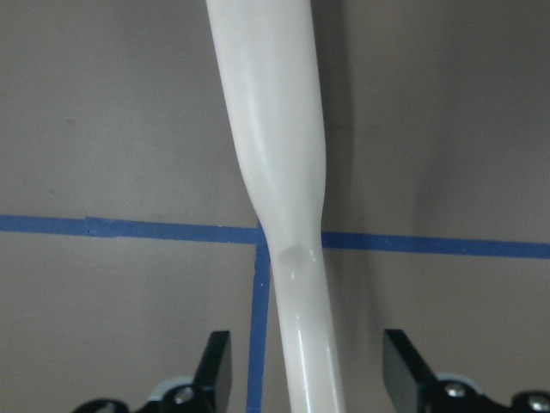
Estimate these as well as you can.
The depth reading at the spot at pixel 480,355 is 25.8 cm.
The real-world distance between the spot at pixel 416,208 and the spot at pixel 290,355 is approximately 11.1 cm.
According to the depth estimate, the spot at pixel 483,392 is 26.6 cm from the camera.
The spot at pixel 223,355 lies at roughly 13.7 cm from the camera.
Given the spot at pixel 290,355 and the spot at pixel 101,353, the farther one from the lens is the spot at pixel 101,353.
